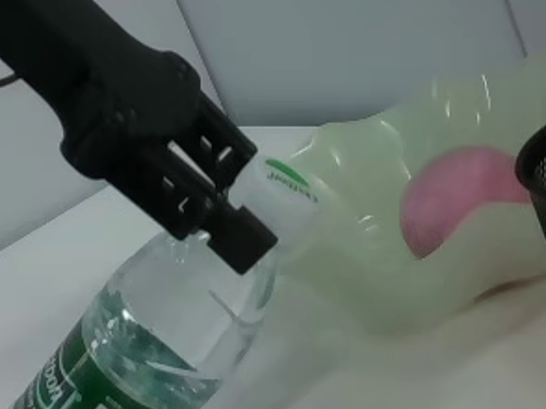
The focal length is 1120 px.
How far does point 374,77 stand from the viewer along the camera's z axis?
82.3 centimetres

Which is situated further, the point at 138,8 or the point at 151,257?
the point at 138,8

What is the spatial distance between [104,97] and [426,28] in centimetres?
41.7

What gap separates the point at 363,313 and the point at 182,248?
135 millimetres

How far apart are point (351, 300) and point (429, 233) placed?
4.7 centimetres

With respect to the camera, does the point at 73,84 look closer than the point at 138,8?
Yes

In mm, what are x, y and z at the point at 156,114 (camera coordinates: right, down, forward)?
(-40, -31, 382)

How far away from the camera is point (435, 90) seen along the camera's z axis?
2.153 feet

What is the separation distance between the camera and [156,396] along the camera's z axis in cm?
41.7

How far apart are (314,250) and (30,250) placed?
439mm

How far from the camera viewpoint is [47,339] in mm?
692

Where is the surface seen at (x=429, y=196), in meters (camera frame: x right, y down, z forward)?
(0.072, -0.004, 0.520)

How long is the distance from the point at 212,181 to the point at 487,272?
0.482 feet

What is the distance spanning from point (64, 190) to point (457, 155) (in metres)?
0.507

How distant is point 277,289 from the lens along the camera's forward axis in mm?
624

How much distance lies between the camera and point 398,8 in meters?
0.761

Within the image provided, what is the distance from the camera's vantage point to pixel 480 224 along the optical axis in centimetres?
46.2

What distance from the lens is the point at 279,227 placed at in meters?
0.424

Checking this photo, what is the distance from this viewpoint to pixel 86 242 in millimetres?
842

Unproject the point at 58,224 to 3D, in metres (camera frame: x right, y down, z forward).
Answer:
(-0.177, 0.016, 0.920)

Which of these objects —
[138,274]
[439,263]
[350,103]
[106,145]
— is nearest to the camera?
[106,145]

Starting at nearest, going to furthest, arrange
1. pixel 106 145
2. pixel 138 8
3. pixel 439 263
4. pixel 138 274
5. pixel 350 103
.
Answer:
1. pixel 106 145
2. pixel 138 274
3. pixel 439 263
4. pixel 350 103
5. pixel 138 8

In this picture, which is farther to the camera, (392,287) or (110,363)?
(392,287)
